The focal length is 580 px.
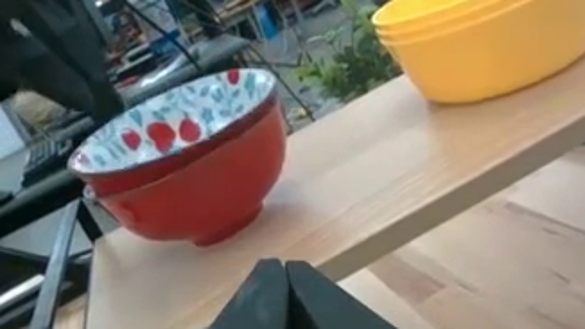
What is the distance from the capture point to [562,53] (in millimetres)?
318

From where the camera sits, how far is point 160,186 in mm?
263

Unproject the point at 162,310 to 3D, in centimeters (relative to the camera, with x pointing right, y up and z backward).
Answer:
(-6.2, -6.9, -27.0)

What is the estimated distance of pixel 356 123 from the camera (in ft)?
1.296

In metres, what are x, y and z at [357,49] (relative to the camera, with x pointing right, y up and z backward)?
(0.078, 0.142, -0.740)

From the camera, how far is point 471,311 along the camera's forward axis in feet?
1.348

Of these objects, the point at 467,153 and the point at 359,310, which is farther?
the point at 467,153

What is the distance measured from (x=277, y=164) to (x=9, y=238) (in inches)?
41.00

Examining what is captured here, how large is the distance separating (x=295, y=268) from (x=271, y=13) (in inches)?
154.58

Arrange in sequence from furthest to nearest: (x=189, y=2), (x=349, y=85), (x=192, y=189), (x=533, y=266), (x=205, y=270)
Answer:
(x=189, y=2), (x=349, y=85), (x=533, y=266), (x=205, y=270), (x=192, y=189)

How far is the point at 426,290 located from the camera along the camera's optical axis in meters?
0.452

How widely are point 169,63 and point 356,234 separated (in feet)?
3.922

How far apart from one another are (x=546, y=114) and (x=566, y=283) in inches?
6.35

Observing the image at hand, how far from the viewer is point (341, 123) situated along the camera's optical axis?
1.341 feet

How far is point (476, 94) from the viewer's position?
328 mm

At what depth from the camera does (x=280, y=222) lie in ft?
1.004

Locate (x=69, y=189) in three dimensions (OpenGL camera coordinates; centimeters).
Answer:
(-46.6, -5.2, -116.9)

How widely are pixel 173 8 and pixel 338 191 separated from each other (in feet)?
4.701

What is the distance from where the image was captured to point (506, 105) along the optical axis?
316 mm

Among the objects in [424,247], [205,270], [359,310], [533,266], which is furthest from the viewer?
[424,247]

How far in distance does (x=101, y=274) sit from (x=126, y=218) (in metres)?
0.090

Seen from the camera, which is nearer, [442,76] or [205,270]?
[205,270]

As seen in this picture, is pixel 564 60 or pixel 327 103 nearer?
pixel 564 60
